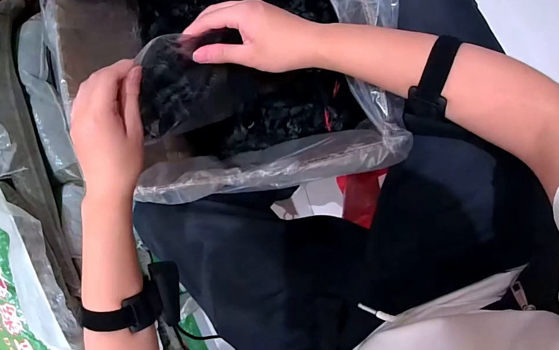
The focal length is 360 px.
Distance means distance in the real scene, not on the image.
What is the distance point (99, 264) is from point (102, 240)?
23mm

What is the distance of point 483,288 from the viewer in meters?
0.317

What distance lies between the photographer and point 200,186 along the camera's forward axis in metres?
0.443

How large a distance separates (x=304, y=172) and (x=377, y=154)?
0.080 m

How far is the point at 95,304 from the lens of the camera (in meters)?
0.294

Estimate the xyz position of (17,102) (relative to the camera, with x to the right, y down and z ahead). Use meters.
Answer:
(-0.480, -0.159, 0.534)

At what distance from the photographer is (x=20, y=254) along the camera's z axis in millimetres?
436

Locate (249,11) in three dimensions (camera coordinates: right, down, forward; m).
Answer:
(-0.025, -0.158, 0.319)

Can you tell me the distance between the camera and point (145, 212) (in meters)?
0.533

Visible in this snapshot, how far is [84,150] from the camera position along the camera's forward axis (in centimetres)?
29.0

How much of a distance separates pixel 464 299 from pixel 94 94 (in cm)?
40.8

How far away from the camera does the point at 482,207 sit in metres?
0.334

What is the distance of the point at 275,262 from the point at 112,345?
245 mm

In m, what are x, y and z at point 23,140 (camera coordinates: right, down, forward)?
(-0.455, -0.082, 0.527)

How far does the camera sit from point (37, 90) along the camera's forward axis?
1.890ft

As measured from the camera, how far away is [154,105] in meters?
0.358
